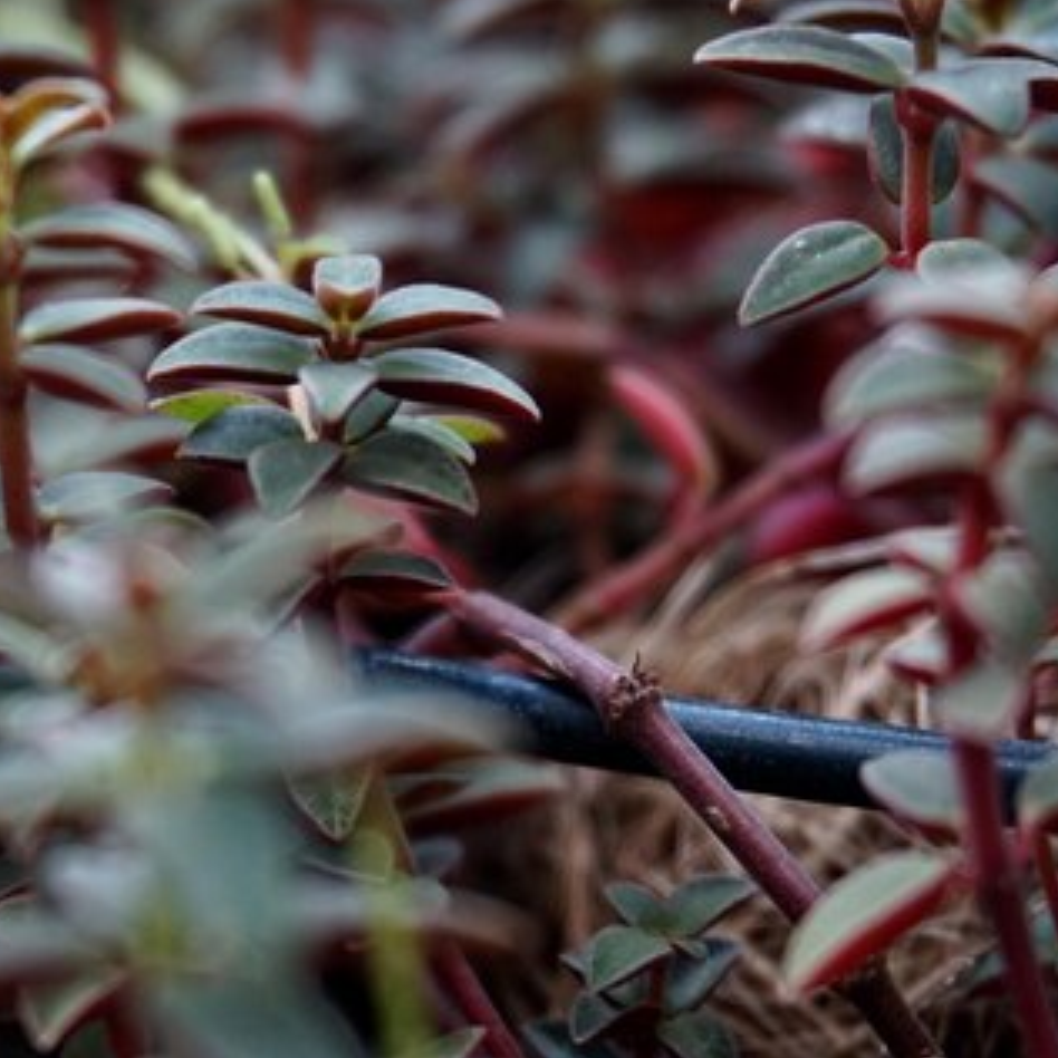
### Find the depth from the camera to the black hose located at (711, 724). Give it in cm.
The black hose located at (711, 724) sits about 38.7 cm away.

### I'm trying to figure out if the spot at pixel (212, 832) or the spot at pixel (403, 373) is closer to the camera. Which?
The spot at pixel (212, 832), I think.

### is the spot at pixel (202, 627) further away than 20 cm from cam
yes

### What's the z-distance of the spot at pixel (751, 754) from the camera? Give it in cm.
About 38.2 cm from the camera.

